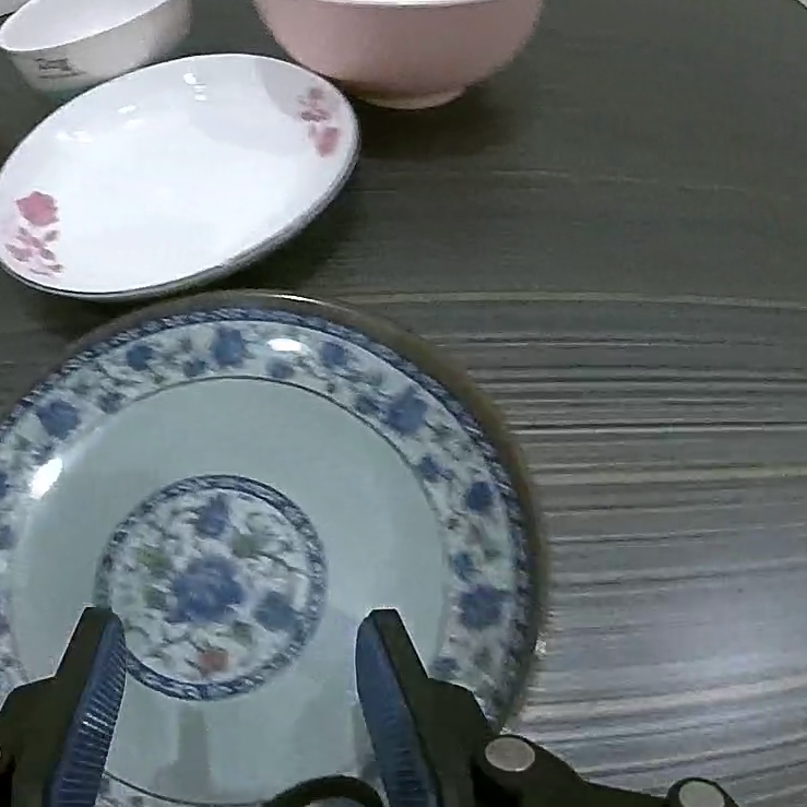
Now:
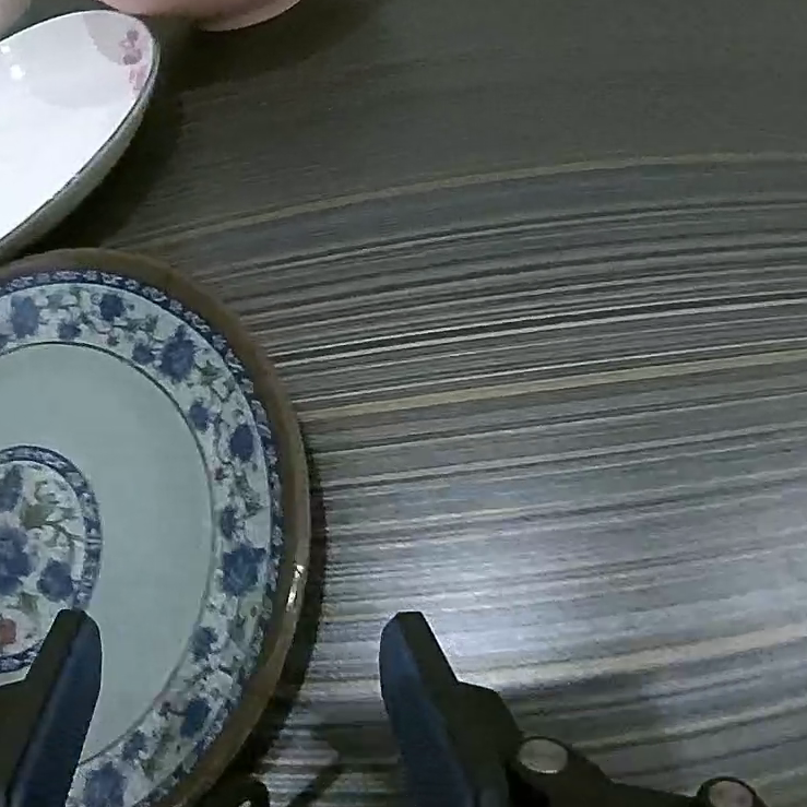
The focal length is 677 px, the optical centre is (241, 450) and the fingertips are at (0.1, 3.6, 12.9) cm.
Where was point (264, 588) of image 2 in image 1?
[512, 623]
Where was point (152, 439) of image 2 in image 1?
[379, 485]
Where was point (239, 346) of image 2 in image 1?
[480, 413]
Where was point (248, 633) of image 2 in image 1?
[497, 662]
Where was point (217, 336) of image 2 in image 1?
[454, 401]
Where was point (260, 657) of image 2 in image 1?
[515, 683]
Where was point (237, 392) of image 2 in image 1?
[474, 453]
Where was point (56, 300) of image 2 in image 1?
[268, 338]
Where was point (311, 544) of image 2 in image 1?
[550, 588]
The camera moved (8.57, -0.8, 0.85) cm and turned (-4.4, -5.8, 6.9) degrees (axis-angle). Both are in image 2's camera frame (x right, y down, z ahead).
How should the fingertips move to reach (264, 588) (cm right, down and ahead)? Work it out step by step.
Same point in image 1: (512, 623)
Lens distortion: too large to triangulate
Depth by eye ≈ 14.8 cm
Right of the camera = (x - centre x) * depth / focal length = (264 - 241) * 14.8 / 677 = 0.5 cm
Down from the camera = (y - centre y) * depth / focal length = (588 - 450) * 14.8 / 677 = 3.0 cm
Offset = (right, down, depth) - fingertips = (0.5, 3.0, 14.8) - (0.1, 3.6, 12.9) = (0.4, -0.6, 1.9) cm
Between the fingers? no
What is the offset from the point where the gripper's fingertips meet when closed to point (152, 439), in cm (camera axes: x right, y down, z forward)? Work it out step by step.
Same point in image 1: (379, 485)
Lens distortion: small
Corrected for the turn = (379, 485) rotated by (4.4, 5.8, -6.9) degrees = (452, 412)
Shift in x = 452 - 152 = 300 px
Pixels from centre = 452 - 241 = 211 px
Depth = (focal length * move right - pixels from centre * move ahead) / shift = (677 * 8.57 - 211 * 0.85) / 300 = (5801.89 - 179.35) / 300 = 5622.54 / 300 = 18.7 cm
Right of the camera = (x - centre x) * depth / focal length = (152 - 241) * 18.7 / 677 = -2.5 cm
Down from the camera = (y - centre y) * depth / focal length = (439 - 450) * 18.7 / 677 = -0.3 cm
Offset = (right, down, depth) - fingertips = (-2.5, -0.3, 18.7) - (0.1, 3.6, 12.9) = (-2.6, -3.9, 5.8) cm
Between the fingers? no
